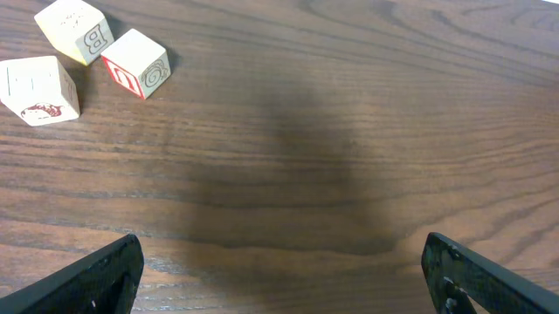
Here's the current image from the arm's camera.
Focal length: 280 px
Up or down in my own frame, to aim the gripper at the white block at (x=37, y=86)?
For pointing at the white block at (x=37, y=86), the required vertical shift in the end effector's frame is up.
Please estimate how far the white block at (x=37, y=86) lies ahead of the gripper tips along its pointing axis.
The white block at (x=37, y=86) lies ahead of the gripper tips, along the gripper axis, by 9.7 centimetres.
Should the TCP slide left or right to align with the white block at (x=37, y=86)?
In this image, the white block at (x=37, y=86) sits on the gripper's left.
